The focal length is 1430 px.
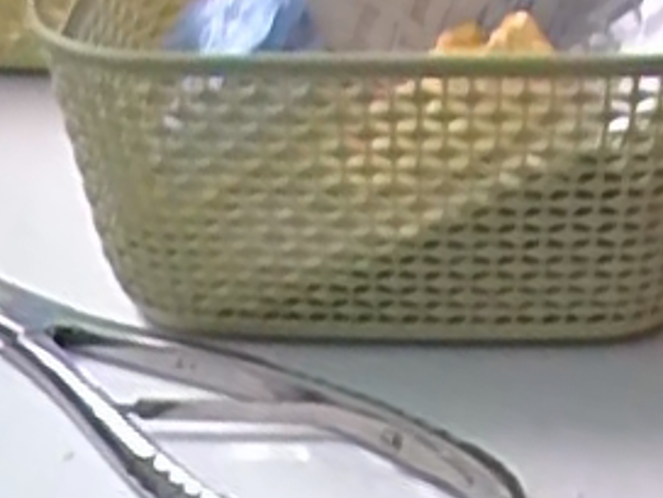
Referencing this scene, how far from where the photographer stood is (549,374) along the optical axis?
13.42 inches

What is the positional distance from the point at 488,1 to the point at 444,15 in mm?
14

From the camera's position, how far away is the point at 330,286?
0.34m

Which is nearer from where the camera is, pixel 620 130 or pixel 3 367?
pixel 620 130

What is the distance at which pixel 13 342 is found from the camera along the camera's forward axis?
0.35 metres

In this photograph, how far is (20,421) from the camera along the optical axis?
1.127 ft

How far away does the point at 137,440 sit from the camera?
31.9cm

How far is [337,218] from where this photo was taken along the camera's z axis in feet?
1.06

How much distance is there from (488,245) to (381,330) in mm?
37

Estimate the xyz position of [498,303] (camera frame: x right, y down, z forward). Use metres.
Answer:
(0.039, 0.013, 0.335)

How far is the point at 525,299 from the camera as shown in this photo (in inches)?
13.13

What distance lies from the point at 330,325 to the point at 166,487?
6.0 cm

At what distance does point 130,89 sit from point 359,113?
0.163ft

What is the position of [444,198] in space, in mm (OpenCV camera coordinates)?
(25, -11, 317)

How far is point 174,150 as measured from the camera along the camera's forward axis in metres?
0.32

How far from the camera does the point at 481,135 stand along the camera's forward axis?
30.7 cm

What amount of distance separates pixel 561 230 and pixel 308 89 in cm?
6.7

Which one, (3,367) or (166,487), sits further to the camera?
(3,367)

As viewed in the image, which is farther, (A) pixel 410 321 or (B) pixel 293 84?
(A) pixel 410 321

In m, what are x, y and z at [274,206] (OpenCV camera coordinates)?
(-0.013, -0.010, 0.322)

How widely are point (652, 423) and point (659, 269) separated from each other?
36mm
